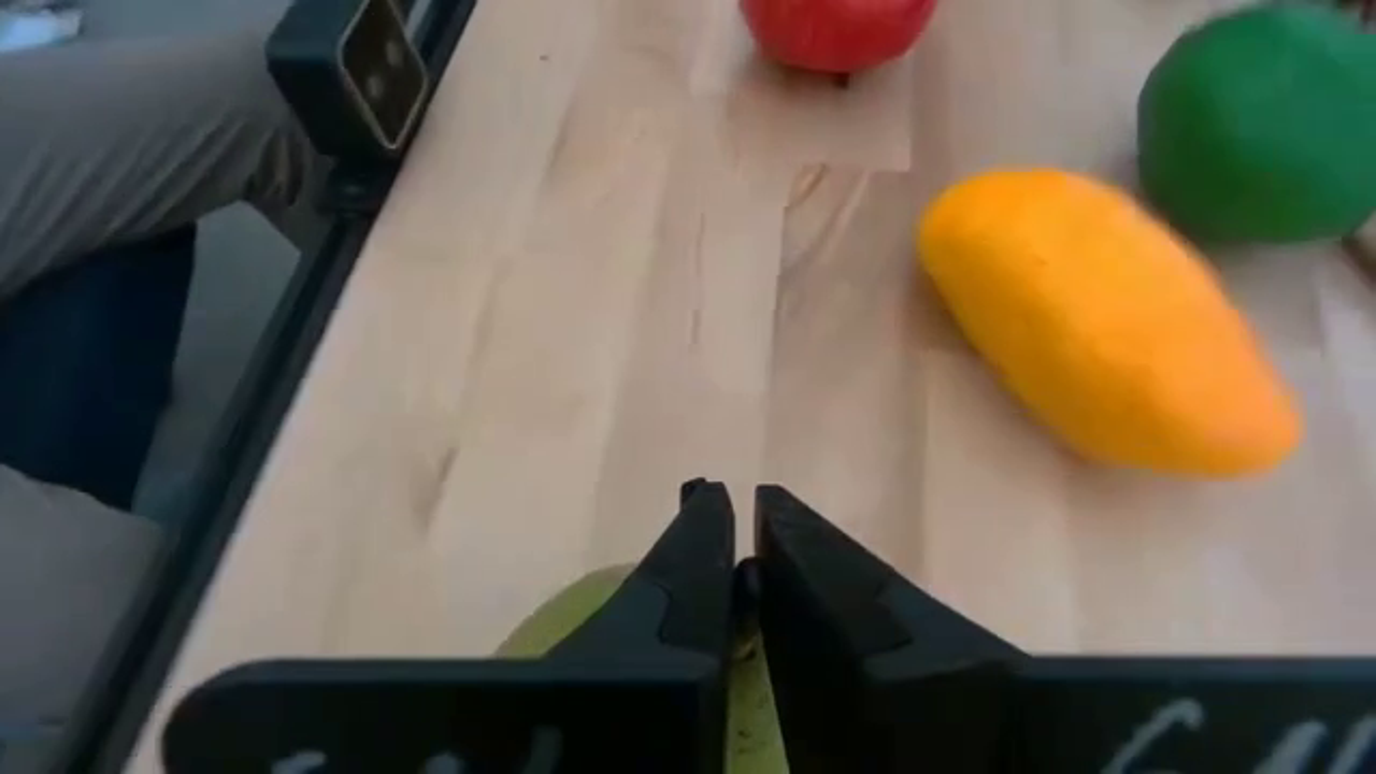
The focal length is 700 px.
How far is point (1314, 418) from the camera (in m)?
0.220
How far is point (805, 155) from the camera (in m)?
0.270
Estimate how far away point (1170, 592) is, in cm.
19.7
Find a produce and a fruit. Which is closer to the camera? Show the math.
Produce: at (828, 35), depth ≈ 24.7 cm
Fruit: at (1101, 323), depth ≈ 17.7 cm
Depths: 17.7 < 24.7
Closer: fruit
